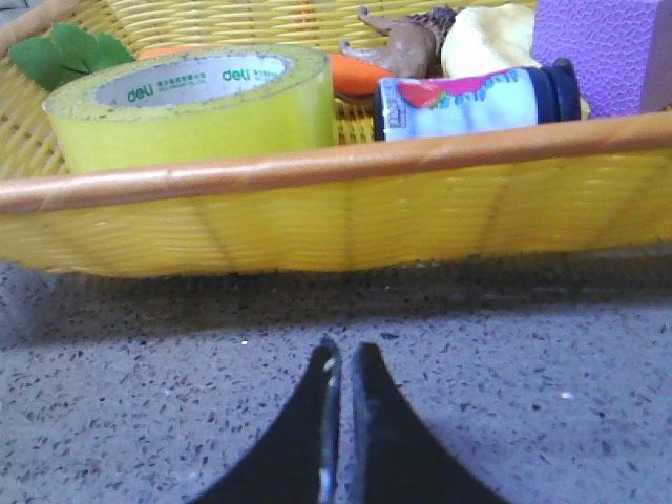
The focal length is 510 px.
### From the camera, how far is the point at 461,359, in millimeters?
Around 165 millimeters.

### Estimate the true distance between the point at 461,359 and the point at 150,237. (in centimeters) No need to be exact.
Approximately 10 centimeters.

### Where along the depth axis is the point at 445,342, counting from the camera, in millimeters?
Estimated at 171 millimeters.

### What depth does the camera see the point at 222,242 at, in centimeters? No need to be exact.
It's about 16 centimeters away.

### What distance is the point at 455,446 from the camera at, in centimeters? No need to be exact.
The camera is 14 centimeters from the point at 455,446.

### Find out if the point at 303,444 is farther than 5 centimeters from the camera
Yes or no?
yes

